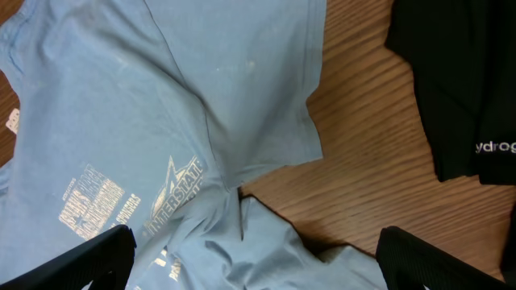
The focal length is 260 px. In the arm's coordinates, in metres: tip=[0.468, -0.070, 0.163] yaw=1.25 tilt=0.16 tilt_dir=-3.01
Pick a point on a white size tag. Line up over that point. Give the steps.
White size tag: at (13, 126)
Going straight down, the gripper lands at: (268, 131)
Error right in the image ≈ -0.277 m
Error up in the image ≈ -0.003 m
Image right, in the arm's axes = (cos(yaw), sin(yaw)) = (cos(1.25), sin(1.25)) = (0.315, 0.949)
Image up, in the arm's axes = (-sin(yaw), cos(yaw)) = (-0.949, 0.315)
Move = error right × image right + error up × image up = -0.277 × (0.315, 0.949) + (-0.003) × (-0.949, 0.315) = (-0.084, -0.264) m
New position = tip + move = (0.468, -0.070) + (-0.084, -0.264) = (0.384, -0.334) m
Distance to move = √((-0.084)² + (-0.264)²) = 0.277 m
Already lined up (within 0.02 m)? 0.277 ≥ 0.02, so no
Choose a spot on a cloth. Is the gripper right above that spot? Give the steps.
Cloth: at (452, 36)
Going straight down, the gripper lands at: (268, 131)
Error right in the image ≈ 0.145 m
Error up in the image ≈ 0.085 m
Image right, in the arm's axes = (cos(yaw), sin(yaw)) = (cos(1.25), sin(1.25)) = (0.315, 0.949)
Image up, in the arm's axes = (-sin(yaw), cos(yaw)) = (-0.949, 0.315)
Move = error right × image right + error up × image up = 0.145 × (0.315, 0.949) + 0.085 × (-0.949, 0.315) = (-0.035, 0.164) m
New position = tip + move = (0.468, -0.070) + (-0.035, 0.164) = (0.433, 0.094) m
Distance to move = √((-0.035)² + 0.164²) = 0.168 m
Lined up (within 0.02 m)? 0.168 ≥ 0.02, so no
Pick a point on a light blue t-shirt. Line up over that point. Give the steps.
Light blue t-shirt: at (164, 84)
Going straight down, the gripper lands at: (268, 131)
Error right in the image ≈ -0.101 m
Error up in the image ≈ 0.042 m
Image right, in the arm's axes = (cos(yaw), sin(yaw)) = (cos(1.25), sin(1.25)) = (0.315, 0.949)
Image up, in the arm's axes = (-sin(yaw), cos(yaw)) = (-0.949, 0.315)
Move = error right × image right + error up × image up = -0.101 × (0.315, 0.949) + 0.042 × (-0.949, 0.315) = (-0.072, -0.083) m
New position = tip + move = (0.468, -0.070) + (-0.072, -0.083) = (0.396, -0.153) m
Distance to move = √((-0.072)² + (-0.083)²) = 0.110 m
Already lined up (within 0.02 m)? 0.110 ≥ 0.02, so no
